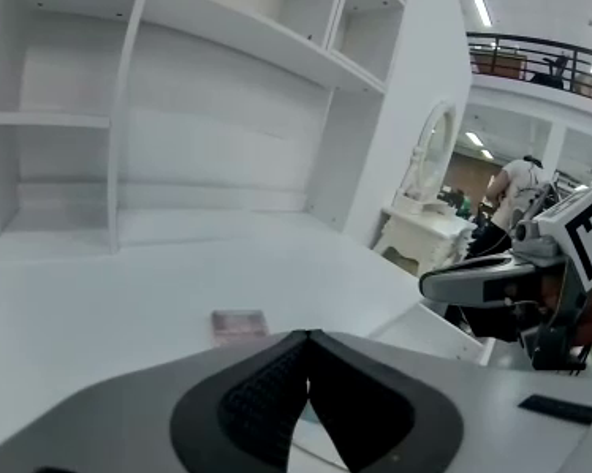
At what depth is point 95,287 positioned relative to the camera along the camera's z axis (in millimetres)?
331

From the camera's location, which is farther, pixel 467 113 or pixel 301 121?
pixel 467 113

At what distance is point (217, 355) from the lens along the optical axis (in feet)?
0.275

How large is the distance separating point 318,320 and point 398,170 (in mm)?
1299

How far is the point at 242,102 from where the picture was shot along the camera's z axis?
0.659 metres

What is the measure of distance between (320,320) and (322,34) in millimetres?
645

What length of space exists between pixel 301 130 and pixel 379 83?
323mm

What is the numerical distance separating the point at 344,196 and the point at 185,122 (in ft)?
1.892

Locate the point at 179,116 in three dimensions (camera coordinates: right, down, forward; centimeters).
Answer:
(-32.5, -32.7, 57.8)

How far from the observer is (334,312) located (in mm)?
450

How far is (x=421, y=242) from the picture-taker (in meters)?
1.344

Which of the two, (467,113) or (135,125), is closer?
(135,125)

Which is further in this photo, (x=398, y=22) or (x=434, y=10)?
(x=434, y=10)

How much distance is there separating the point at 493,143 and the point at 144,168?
541.6 cm

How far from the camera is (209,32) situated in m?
0.457

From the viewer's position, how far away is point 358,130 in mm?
768

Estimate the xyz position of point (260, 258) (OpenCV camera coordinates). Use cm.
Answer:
(-8.4, 5.3, 56.5)

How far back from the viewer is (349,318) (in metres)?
0.443

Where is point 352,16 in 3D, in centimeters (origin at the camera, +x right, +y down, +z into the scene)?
(21.0, -83.3, 68.2)

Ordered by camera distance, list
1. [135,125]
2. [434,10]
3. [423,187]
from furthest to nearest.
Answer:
[423,187], [434,10], [135,125]

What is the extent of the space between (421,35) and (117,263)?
166.8 centimetres

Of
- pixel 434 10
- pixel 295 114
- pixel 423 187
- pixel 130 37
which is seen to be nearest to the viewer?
pixel 130 37

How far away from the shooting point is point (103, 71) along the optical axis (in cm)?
40.7
